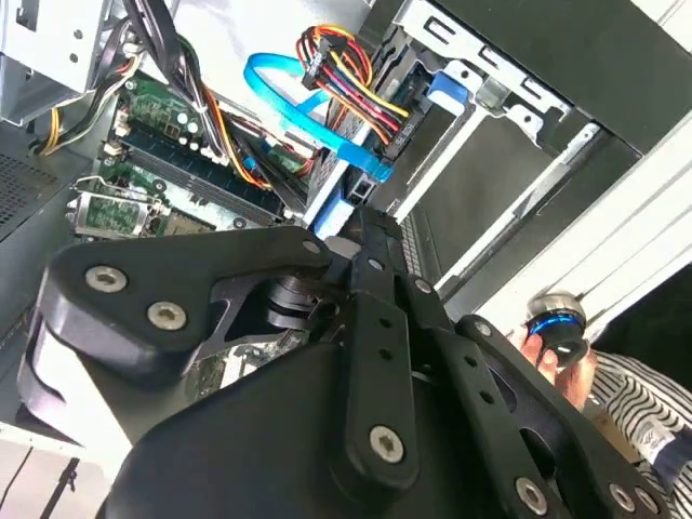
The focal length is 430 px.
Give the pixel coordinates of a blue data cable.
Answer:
[313,118]

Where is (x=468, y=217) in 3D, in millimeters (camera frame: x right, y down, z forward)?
(82, -26, 284)

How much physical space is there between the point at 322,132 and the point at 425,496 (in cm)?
16.4

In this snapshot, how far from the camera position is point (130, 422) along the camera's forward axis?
0.064 metres

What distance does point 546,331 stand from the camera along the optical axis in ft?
1.457

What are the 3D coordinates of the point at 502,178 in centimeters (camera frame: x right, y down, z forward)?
(9.6, -4.7, 25.9)

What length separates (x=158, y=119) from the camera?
1.096 feet

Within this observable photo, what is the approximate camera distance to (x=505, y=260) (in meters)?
0.216

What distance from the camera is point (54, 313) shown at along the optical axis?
0.214 feet

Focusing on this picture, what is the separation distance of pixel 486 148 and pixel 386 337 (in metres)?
0.247

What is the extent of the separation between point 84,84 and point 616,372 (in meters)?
0.773

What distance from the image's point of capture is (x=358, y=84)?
0.610 feet

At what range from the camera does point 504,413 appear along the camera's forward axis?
0.082 metres

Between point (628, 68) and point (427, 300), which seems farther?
point (628, 68)

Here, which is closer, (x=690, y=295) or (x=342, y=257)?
(x=342, y=257)

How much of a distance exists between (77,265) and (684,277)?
0.834m

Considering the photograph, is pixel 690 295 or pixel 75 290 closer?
pixel 75 290

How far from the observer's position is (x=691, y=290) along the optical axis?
0.662 m
